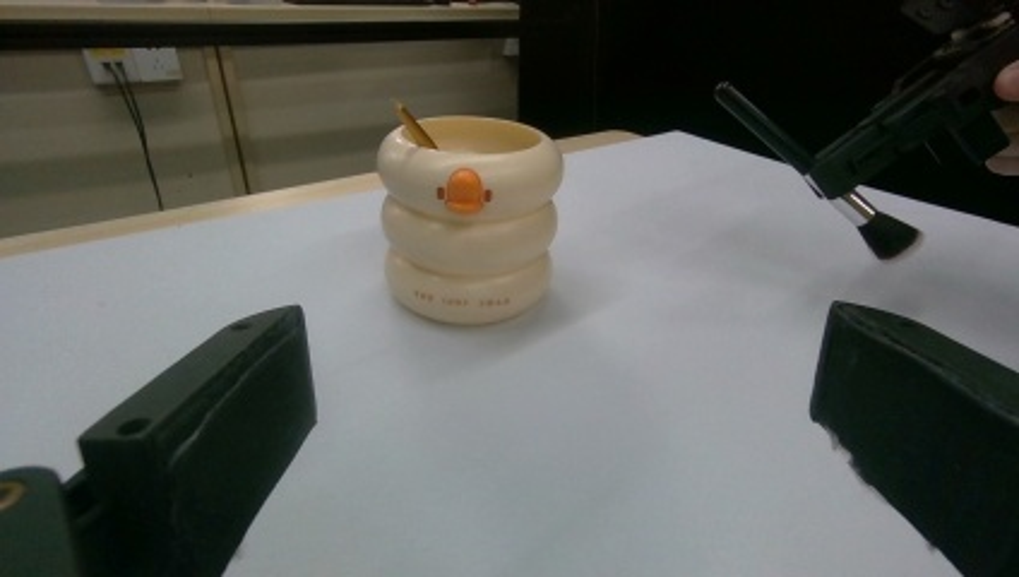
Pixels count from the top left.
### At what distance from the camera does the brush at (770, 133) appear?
About 30.8 centimeters

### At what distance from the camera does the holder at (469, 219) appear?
About 26.1 centimeters

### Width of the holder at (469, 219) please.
About 9.7 centimeters

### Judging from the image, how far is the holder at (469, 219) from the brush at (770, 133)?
About 19.0 centimeters

